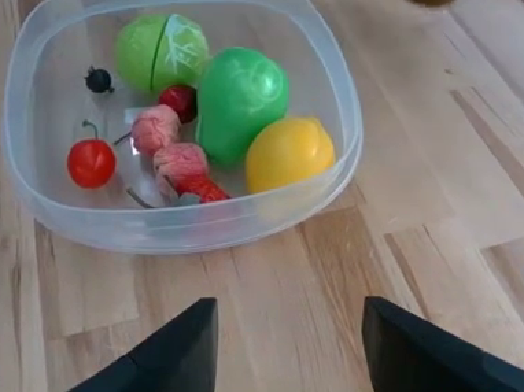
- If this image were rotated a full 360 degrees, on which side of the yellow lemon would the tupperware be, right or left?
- left
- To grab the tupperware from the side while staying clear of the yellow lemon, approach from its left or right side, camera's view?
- left
